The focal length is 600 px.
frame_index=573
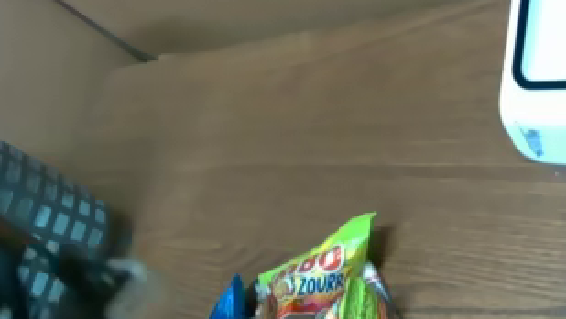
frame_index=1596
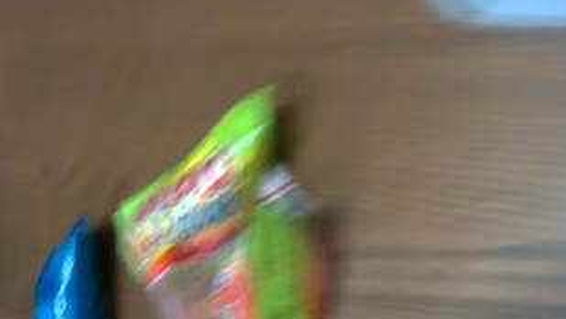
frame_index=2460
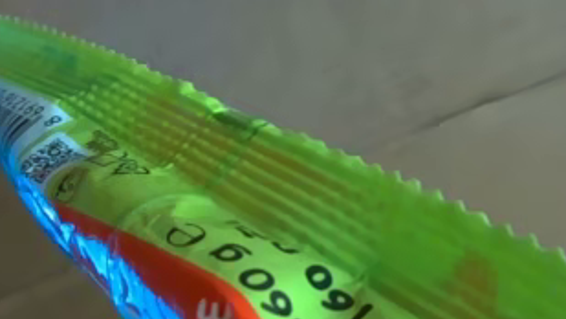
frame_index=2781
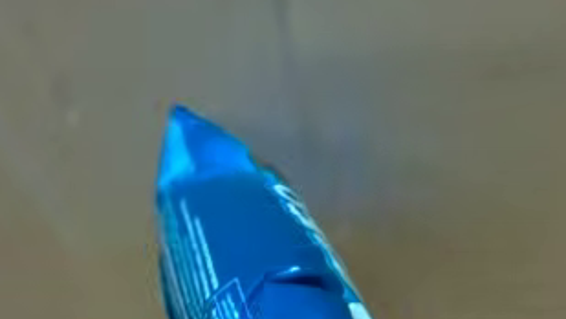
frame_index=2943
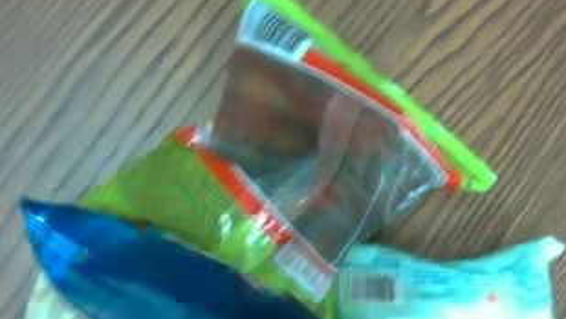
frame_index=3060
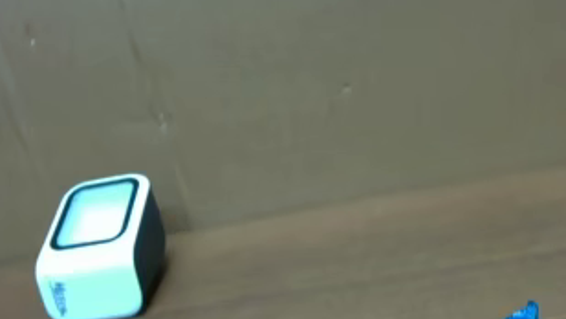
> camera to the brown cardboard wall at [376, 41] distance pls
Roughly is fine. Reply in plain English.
I'd say 57 cm.
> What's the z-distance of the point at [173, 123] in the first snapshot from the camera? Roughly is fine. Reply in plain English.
Somewhere near 81 cm.
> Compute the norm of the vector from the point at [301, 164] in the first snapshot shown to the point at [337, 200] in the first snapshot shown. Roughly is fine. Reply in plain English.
Somewhere around 7 cm.
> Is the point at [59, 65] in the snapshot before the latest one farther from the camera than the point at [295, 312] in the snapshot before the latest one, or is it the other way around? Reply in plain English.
The farther one is the point at [59, 65] in the snapshot before the latest one.
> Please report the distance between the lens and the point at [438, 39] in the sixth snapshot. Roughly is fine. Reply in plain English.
Its depth is about 57 cm.
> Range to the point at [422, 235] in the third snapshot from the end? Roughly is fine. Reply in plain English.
Maybe 30 cm.
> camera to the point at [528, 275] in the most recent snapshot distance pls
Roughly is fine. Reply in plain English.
43 cm or so.
